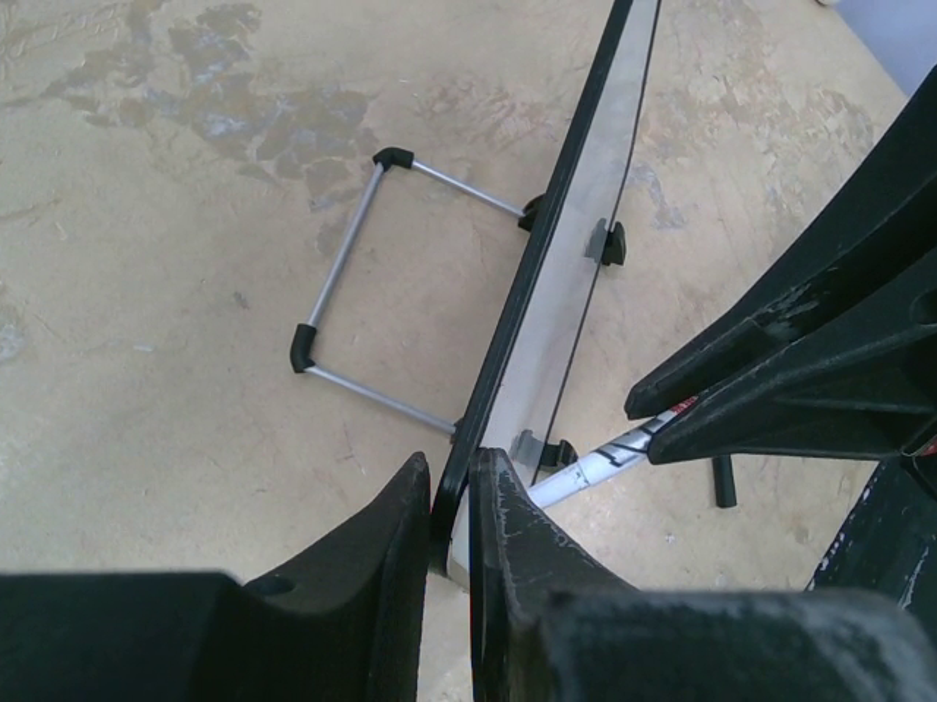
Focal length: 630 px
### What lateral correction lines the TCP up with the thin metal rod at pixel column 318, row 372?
Probably 86 mm left.

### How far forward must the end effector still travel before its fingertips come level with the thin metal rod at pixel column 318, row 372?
Something like 138 mm.

